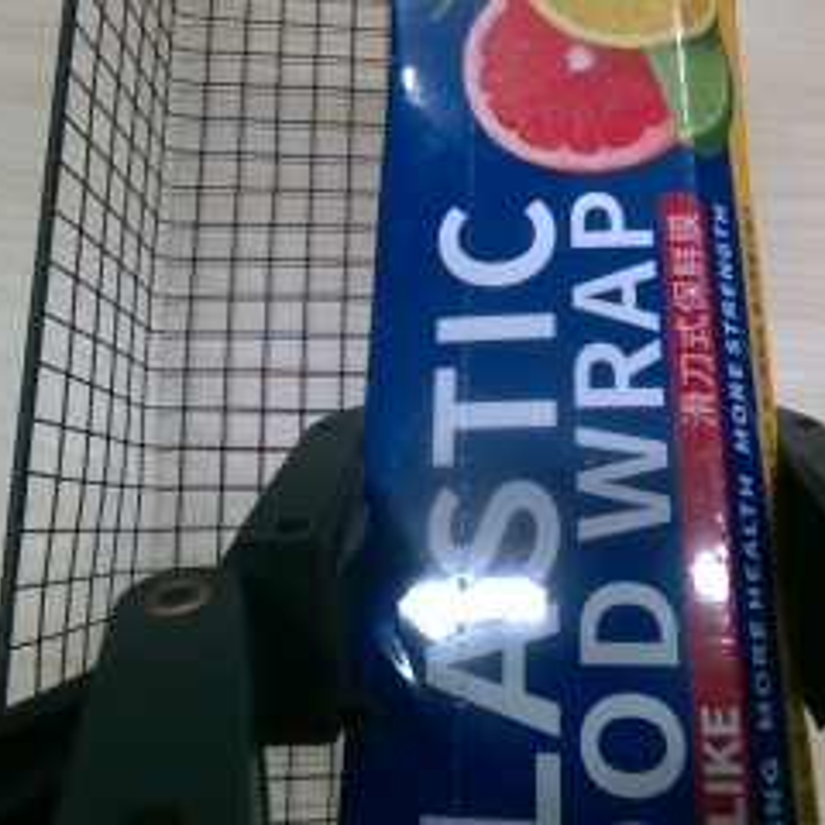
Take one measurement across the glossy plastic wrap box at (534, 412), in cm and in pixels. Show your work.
Physical size ≈ 4.7 cm
Edge pixels: (369, 412), (771, 412)
Apparent size = 771 - 369 = 402 px
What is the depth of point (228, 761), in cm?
5.1
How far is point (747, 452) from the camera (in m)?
0.084
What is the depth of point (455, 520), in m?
0.084
